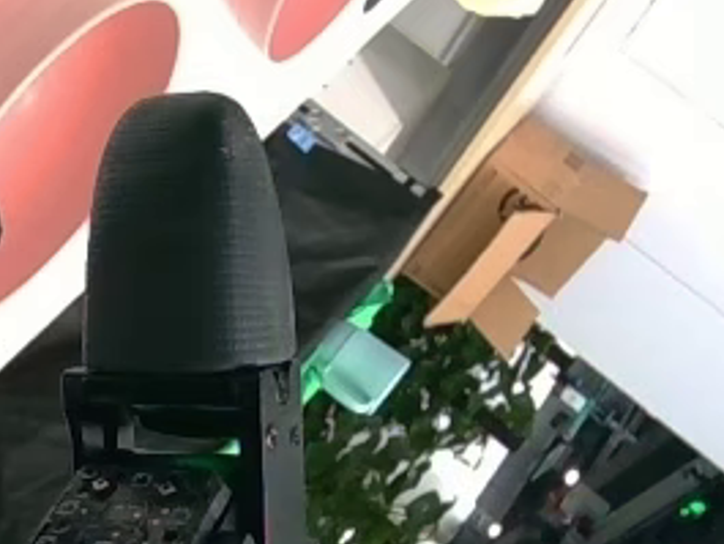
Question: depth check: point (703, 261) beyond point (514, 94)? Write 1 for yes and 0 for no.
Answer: 1

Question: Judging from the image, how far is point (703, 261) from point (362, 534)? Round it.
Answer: About 6 feet.

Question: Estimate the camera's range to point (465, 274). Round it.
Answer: About 8 feet.

